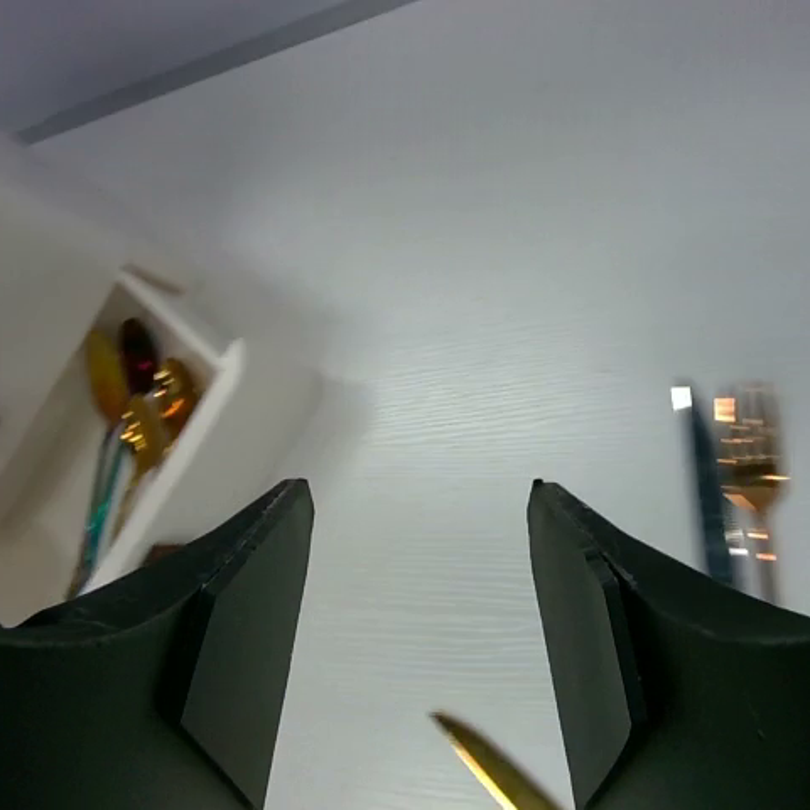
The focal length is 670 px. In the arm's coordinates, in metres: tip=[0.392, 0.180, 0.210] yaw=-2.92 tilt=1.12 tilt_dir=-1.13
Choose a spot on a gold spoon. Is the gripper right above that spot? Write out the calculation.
Gold spoon: at (142, 431)
Spot straight below the gripper: (591, 525)
Gap right in the picture ≈ -0.294 m
Gap up in the picture ≈ 0.067 m
Picture right, in the arm's axes = (cos(yaw), sin(yaw)) = (cos(-2.92), sin(-2.92)) = (-0.976, -0.220)
Picture up, in the arm's axes = (-sin(yaw), cos(yaw)) = (0.220, -0.976)
Move = gap right × picture right + gap up × picture up = -0.294 × (-0.976, -0.220) + 0.067 × (0.220, -0.976) = (0.302, -0.001) m
Goal = tip + move = (0.392, 0.180) + (0.302, -0.001) = (0.694, 0.179) m
Length of the move = √(0.302² + (-0.001)²) = 0.302 m
Lined up (within 0.02 m)? 0.302 ≥ 0.02, so no
